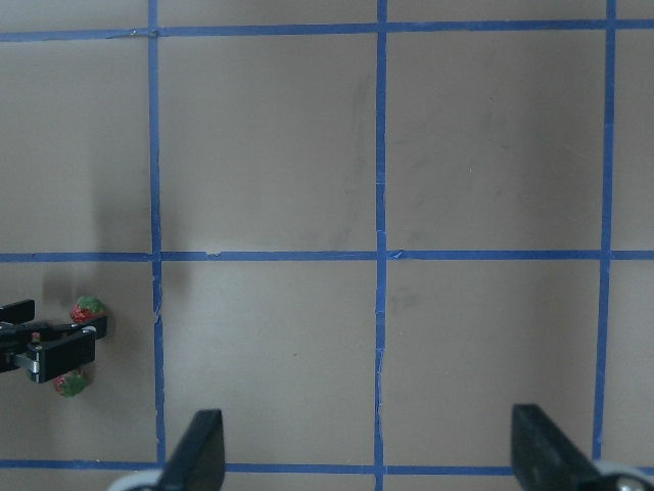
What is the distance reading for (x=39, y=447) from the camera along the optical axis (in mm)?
535

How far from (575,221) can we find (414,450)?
30.2 cm

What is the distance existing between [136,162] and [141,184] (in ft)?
0.080

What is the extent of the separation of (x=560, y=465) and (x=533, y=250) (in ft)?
1.390

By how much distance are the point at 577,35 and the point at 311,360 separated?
0.439 metres

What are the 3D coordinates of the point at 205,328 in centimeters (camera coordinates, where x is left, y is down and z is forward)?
(13.4, 8.9, 51.9)

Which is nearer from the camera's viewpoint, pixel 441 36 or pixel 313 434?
pixel 441 36

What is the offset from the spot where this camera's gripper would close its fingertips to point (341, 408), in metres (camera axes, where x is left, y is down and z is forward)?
(-0.002, 0.120, 0.361)

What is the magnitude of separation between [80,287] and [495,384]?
465mm

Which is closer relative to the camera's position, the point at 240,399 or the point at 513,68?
the point at 513,68

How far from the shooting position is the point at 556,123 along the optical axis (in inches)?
19.35

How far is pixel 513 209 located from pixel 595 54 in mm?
177

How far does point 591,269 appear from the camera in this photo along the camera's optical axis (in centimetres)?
50.2

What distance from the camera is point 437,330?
0.512m

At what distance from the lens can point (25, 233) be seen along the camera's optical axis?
51.6 cm

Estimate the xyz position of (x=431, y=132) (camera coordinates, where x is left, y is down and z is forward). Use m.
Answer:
(-0.108, -0.120, 0.496)

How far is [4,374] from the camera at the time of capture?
529 millimetres

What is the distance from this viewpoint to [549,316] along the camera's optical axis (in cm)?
50.8

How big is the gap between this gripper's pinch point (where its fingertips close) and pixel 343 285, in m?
0.351

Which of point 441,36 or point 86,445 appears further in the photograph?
point 86,445

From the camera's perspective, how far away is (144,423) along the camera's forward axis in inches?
20.81

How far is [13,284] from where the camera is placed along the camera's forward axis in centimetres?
52.1

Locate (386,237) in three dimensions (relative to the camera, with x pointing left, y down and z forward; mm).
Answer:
(-62, -10, 506)

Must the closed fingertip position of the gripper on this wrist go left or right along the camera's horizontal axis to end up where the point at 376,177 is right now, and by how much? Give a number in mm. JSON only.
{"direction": "right", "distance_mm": 39}

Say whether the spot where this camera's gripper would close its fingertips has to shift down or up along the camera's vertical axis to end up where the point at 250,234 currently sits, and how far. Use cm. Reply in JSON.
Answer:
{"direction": "up", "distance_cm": 7.1}
